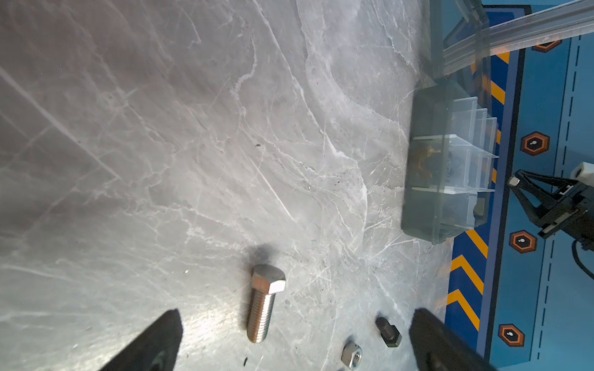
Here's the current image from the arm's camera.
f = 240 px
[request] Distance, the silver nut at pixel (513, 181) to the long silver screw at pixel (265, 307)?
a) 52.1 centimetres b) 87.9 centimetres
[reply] a
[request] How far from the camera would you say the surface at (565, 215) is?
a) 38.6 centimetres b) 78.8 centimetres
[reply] a
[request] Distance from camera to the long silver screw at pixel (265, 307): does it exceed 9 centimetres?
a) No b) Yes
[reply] b
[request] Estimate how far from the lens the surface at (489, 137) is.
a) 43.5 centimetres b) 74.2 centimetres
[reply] a
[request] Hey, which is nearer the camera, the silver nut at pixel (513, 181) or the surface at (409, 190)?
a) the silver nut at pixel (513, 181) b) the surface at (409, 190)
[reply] b
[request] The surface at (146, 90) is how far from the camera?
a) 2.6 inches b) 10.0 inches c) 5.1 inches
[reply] c
